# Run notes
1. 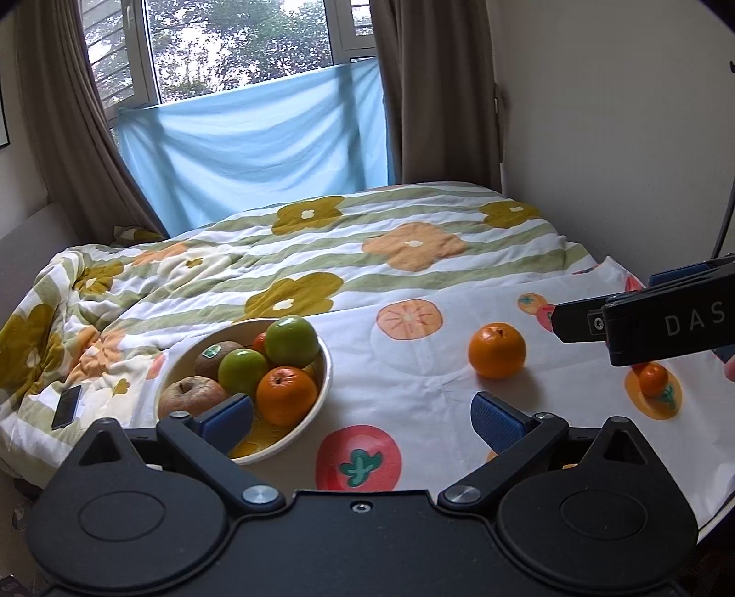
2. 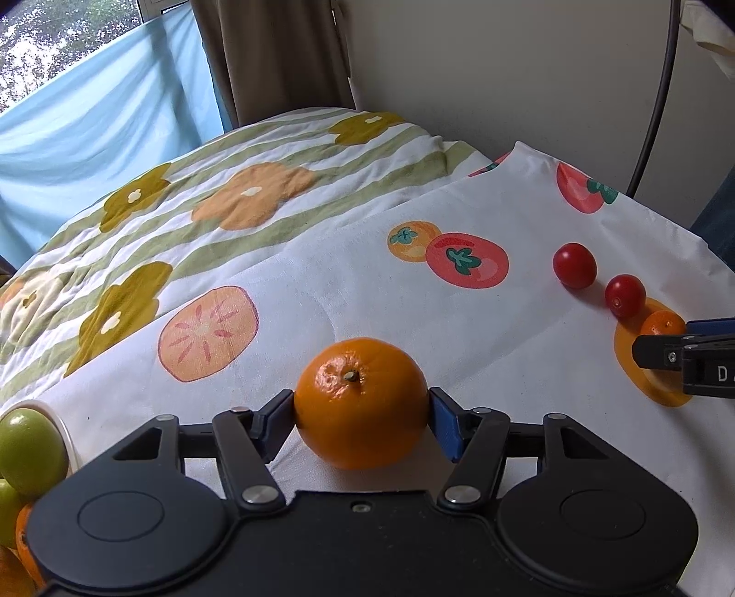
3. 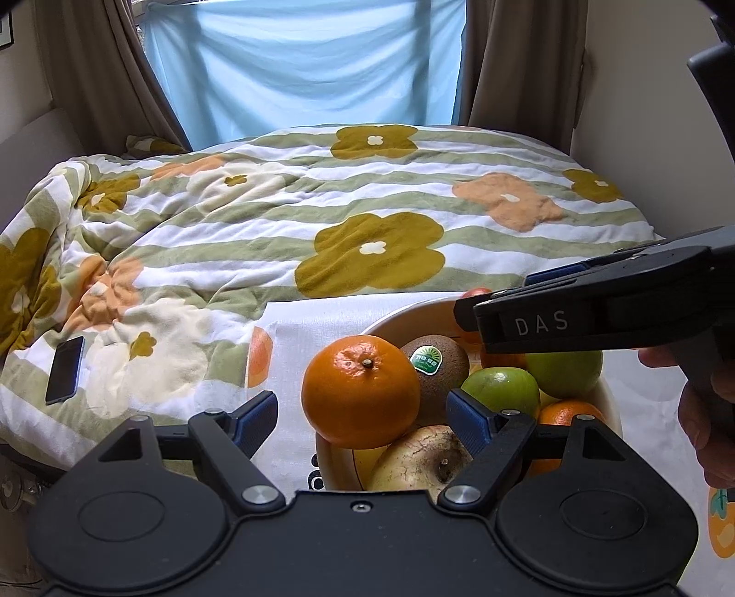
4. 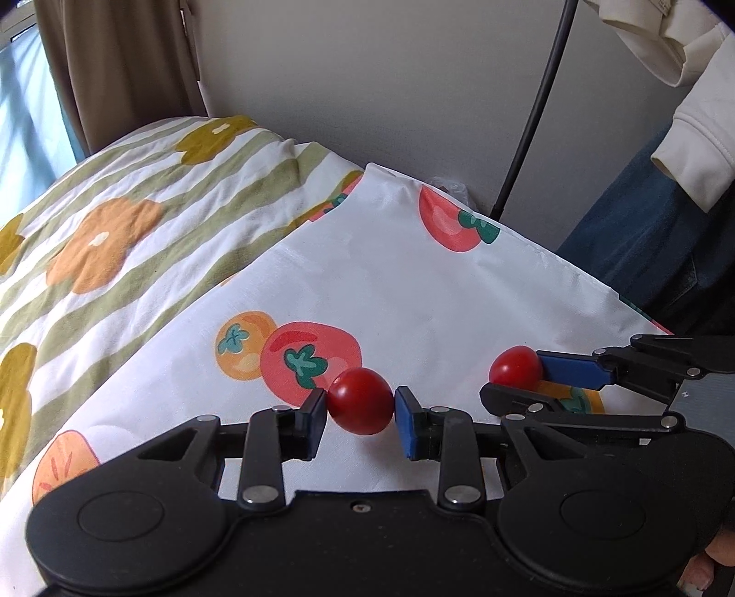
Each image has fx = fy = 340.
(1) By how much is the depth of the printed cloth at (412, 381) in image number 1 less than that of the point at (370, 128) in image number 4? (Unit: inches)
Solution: 15.8 inches
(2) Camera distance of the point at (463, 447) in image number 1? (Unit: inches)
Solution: around 10.8 inches
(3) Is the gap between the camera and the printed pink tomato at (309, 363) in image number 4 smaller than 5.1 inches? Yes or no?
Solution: no
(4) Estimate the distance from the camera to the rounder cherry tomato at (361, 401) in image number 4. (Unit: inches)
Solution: around 5.6 inches
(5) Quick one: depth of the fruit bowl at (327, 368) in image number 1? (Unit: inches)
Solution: around 12.6 inches
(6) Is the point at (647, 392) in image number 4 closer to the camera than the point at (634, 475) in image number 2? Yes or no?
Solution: no
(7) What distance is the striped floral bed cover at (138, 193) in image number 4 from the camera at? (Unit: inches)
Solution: around 23.5 inches
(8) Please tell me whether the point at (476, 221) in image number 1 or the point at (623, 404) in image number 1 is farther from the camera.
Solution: the point at (476, 221) in image number 1
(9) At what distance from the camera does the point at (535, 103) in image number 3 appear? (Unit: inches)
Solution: around 42.7 inches
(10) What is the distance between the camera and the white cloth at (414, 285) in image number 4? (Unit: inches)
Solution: around 9.1 inches
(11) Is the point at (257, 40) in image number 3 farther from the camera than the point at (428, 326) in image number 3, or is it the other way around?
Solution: the point at (257, 40) in image number 3
